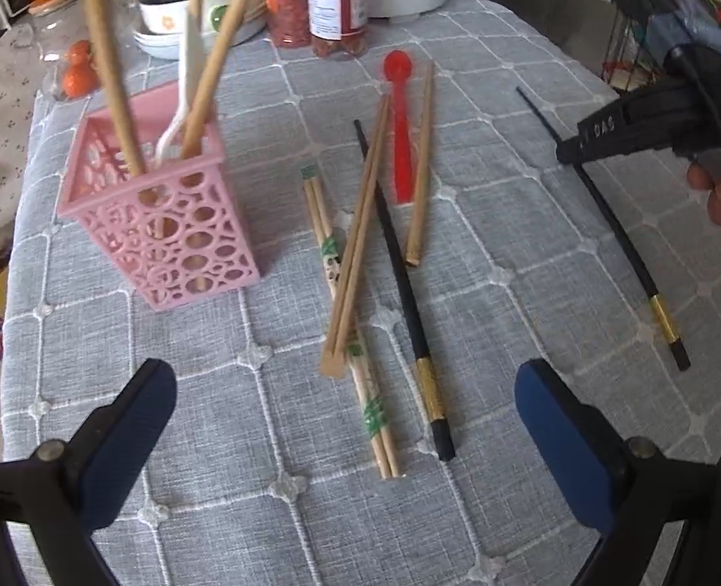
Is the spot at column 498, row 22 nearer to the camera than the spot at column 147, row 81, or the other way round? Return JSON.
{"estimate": "spot at column 147, row 81"}

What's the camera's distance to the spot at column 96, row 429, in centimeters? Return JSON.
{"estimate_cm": 7.1}

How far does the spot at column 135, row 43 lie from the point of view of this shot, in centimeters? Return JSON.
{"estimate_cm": 36.4}

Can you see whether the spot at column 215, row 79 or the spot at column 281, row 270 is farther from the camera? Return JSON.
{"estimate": "spot at column 281, row 270"}

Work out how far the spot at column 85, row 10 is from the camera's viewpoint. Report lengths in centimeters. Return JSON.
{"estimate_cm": 27.1}

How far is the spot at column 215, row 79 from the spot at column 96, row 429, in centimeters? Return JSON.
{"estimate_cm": 12.8}

